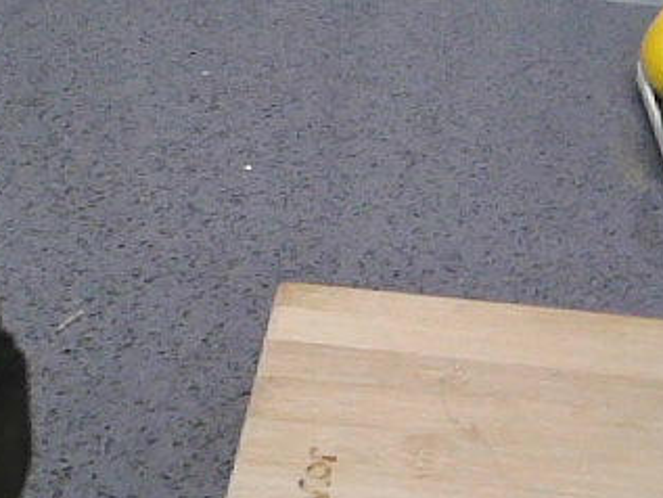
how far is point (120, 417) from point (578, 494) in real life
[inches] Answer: It's about 6.1 inches.
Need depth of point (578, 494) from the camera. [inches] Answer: Roughly 12.8 inches.
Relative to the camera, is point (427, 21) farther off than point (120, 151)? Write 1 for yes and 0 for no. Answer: 1
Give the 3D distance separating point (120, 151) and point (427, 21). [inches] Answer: About 9.8 inches, straight-line.
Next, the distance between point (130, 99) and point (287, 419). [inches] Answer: I'd say 10.5 inches.
